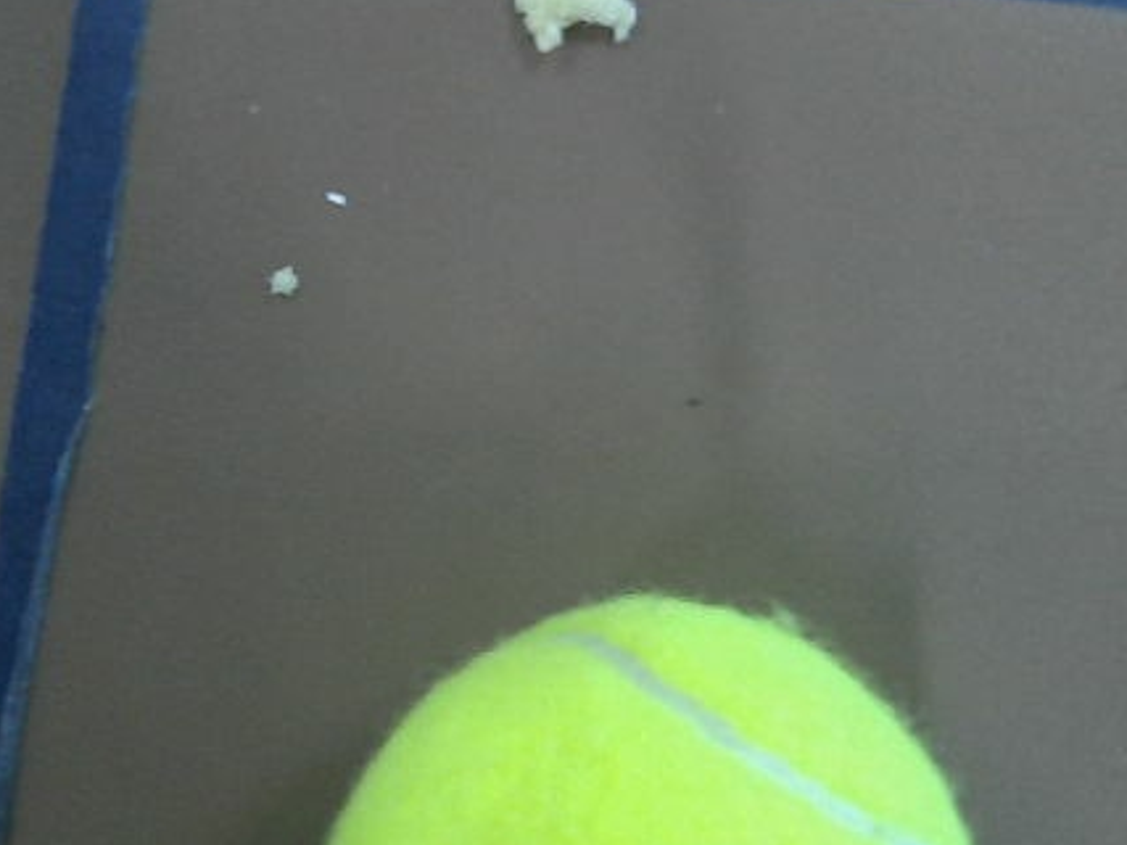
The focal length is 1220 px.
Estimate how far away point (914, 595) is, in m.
0.166
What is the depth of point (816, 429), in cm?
16.8
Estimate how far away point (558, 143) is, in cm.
17.0
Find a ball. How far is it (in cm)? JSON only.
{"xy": [650, 743], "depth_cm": 12.8}
